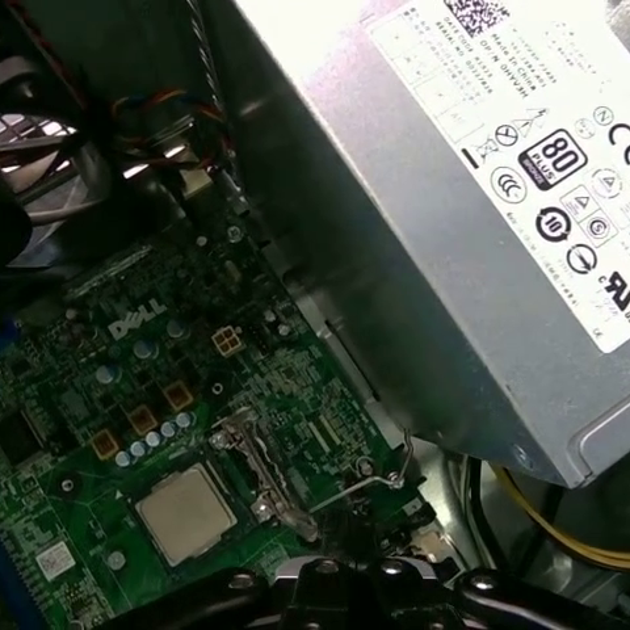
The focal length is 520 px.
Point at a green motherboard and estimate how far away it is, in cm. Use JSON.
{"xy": [164, 425], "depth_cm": 21.8}
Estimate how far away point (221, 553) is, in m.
0.22
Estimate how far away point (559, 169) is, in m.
0.10
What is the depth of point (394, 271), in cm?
11.0
